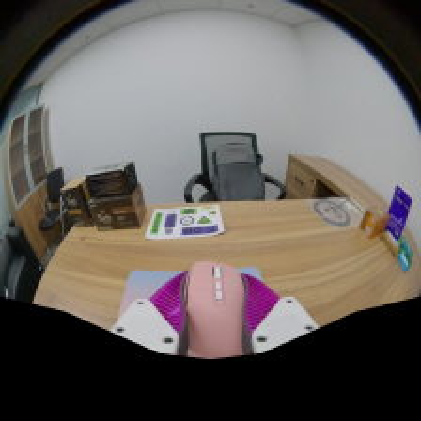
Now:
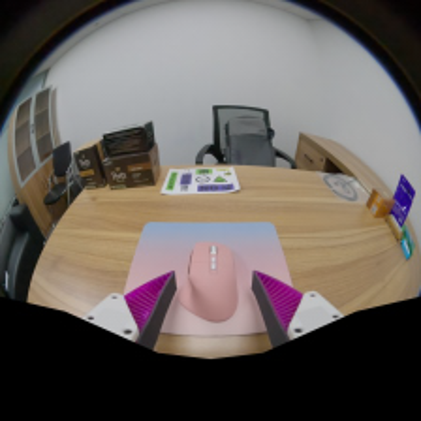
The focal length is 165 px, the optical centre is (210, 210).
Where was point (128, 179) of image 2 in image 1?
[114, 221]
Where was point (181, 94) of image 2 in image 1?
[169, 122]
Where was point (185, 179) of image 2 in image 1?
[169, 221]
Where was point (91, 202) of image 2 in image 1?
[80, 241]
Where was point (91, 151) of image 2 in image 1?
[76, 190]
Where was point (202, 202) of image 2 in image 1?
[185, 247]
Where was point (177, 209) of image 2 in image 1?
[161, 256]
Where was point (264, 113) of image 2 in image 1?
[251, 138]
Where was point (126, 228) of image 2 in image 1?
[113, 274]
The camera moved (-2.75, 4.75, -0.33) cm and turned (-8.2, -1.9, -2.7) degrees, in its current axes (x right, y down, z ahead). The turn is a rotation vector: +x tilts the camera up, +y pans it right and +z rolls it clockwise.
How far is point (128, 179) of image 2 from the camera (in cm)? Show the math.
In image 1: (114, 221)
Lens distortion: too large to triangulate
Estimated depth ~ 41.6 cm
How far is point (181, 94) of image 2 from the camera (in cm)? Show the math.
In image 1: (169, 122)
Lens distortion: too large to triangulate
Estimated depth ~ 123.6 cm
